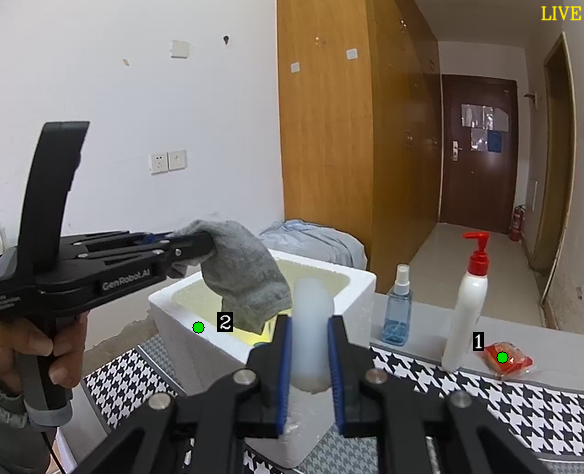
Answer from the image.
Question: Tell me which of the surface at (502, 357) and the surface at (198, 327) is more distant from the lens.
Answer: the surface at (502, 357)

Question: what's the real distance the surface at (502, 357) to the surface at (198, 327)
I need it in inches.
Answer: 15.7 inches

